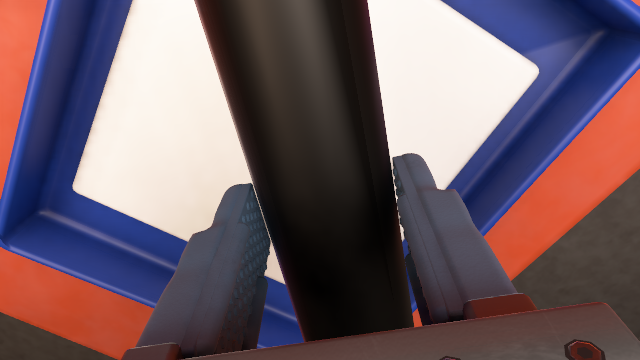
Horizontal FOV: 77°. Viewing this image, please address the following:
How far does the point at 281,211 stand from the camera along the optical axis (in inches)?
5.33

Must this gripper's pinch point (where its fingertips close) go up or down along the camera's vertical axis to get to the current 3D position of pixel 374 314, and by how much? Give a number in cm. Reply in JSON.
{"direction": "down", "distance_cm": 4.3}

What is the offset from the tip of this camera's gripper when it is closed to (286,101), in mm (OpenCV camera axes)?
(-12, -30, -40)

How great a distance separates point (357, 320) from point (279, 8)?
0.365 feet

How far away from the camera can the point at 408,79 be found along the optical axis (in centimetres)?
27.8

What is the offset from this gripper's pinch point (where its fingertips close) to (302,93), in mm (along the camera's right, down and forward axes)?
(-8, -32, -40)

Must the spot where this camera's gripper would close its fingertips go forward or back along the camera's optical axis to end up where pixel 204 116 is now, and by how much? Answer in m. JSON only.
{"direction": "forward", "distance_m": 0.139}

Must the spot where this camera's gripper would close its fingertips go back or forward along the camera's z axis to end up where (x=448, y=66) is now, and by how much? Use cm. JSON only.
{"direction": "forward", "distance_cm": 12.0}

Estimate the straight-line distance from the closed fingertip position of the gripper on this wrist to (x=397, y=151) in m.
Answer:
0.161

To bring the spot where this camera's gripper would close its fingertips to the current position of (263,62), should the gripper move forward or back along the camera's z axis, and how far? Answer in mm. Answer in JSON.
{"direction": "back", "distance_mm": 43}

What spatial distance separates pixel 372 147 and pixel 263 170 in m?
0.036

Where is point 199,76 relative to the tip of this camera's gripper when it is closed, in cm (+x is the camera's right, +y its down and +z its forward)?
(-8.6, -7.9, 12.5)

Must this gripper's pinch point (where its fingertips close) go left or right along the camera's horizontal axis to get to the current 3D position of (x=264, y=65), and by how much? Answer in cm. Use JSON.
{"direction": "left", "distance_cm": 1.8}

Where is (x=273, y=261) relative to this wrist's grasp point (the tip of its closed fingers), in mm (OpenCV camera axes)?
(-43, 63, 198)

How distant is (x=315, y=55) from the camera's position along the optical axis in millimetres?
109

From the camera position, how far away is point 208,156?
30.6 cm

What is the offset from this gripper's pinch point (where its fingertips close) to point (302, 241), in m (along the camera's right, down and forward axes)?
(-0.009, 0.013, -0.015)

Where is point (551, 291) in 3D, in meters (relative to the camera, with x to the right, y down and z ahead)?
(0.785, 0.378, 1.373)

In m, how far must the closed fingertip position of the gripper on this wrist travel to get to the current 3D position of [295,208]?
0.024
